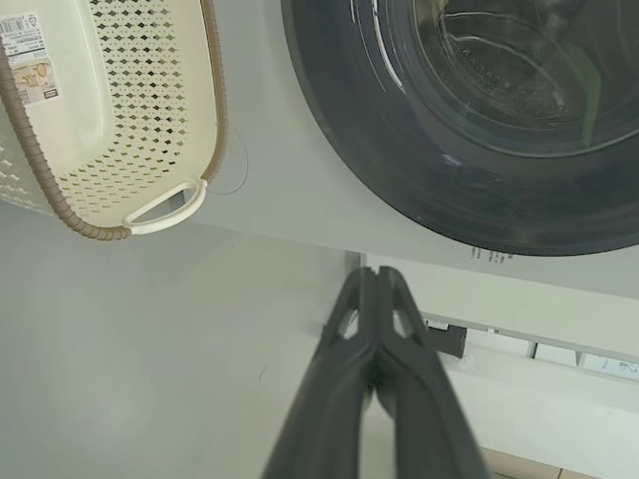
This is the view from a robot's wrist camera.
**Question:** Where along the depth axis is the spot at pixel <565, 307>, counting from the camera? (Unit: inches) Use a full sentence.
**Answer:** The spot at pixel <565, 307> appears at a camera distance of 45.8 inches.

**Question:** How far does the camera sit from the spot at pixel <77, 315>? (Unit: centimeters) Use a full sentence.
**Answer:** Looking through the camera, the spot at pixel <77, 315> is about 54.4 centimeters away.

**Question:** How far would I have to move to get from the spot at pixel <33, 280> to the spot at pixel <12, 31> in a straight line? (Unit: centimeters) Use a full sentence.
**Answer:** The vector from the spot at pixel <33, 280> to the spot at pixel <12, 31> has a length of 23.2 centimeters.

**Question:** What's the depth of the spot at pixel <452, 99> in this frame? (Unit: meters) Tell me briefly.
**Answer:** The spot at pixel <452, 99> sits 0.442 meters from the camera.

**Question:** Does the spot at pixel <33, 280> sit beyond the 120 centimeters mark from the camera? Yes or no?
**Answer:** No.

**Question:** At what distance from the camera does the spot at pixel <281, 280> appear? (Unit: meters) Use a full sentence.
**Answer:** The distance from the camera to the spot at pixel <281, 280> is 1.000 meters.

